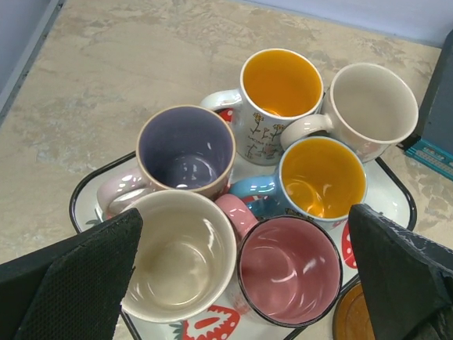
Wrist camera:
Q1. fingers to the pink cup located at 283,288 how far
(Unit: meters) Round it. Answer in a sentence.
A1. I estimate 0.24 metres.

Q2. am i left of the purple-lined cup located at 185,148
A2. No

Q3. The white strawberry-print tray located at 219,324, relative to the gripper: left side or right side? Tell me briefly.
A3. Left, as far as I can tell.

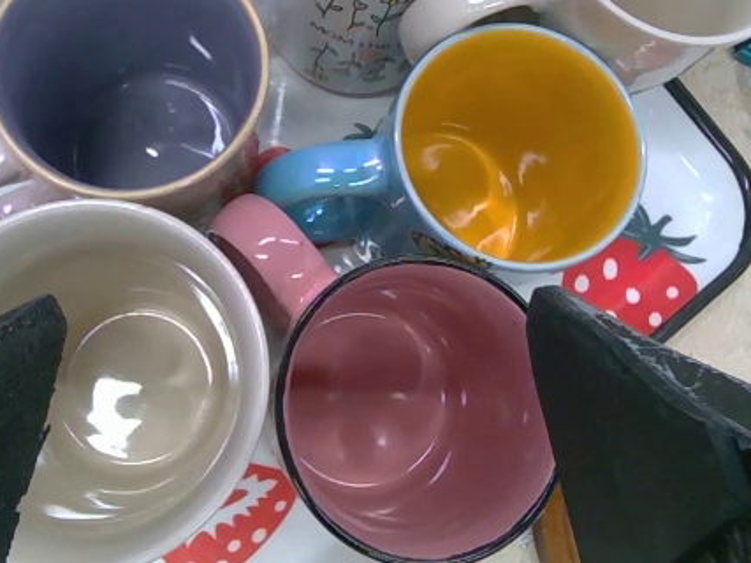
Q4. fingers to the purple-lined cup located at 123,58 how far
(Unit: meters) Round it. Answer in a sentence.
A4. I estimate 0.19 metres.

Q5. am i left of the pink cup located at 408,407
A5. Yes

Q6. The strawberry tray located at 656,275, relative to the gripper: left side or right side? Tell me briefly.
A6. Right, as far as I can tell.

